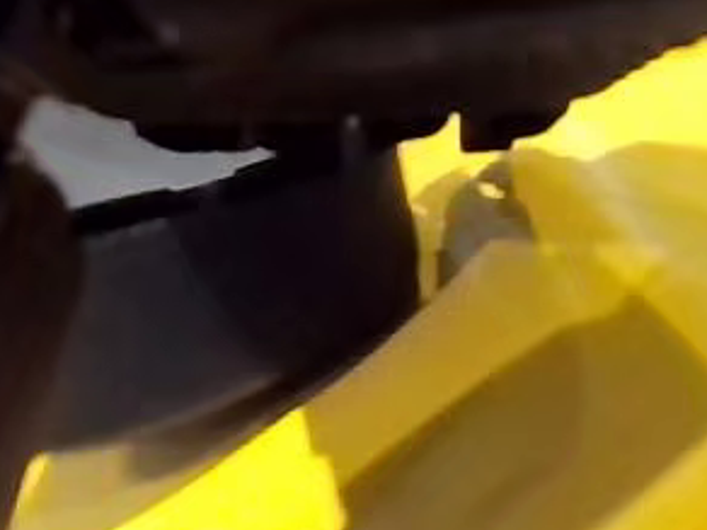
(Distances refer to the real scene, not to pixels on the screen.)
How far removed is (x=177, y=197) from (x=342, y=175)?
0.063 feet

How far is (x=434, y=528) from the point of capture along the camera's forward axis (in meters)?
0.075

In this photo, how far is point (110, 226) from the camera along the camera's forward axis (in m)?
0.083

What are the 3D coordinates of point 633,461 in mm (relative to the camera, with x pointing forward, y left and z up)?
(74, -27, -19)

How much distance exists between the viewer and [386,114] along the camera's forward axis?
73mm

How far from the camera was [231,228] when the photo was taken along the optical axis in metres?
0.082

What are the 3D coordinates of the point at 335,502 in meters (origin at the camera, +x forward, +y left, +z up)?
(0.081, 0.002, -0.026)

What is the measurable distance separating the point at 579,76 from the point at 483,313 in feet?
0.104

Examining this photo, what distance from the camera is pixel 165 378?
88 mm

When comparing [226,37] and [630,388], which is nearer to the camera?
[226,37]

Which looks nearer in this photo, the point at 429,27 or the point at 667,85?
the point at 429,27

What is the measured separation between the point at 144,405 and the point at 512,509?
0.151ft

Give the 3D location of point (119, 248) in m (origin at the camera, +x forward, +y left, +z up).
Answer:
(0.079, 0.026, 0.002)

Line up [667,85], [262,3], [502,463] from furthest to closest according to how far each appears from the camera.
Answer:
[667,85]
[502,463]
[262,3]

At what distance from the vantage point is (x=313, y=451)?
8.6 centimetres

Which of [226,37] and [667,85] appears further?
[667,85]

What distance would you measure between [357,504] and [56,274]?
40 millimetres

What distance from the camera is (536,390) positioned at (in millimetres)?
82

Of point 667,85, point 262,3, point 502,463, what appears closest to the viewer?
point 262,3

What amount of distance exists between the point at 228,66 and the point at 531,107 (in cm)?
3.0

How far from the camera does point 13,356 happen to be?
0.209ft

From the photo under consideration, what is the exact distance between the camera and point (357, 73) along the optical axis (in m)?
0.067
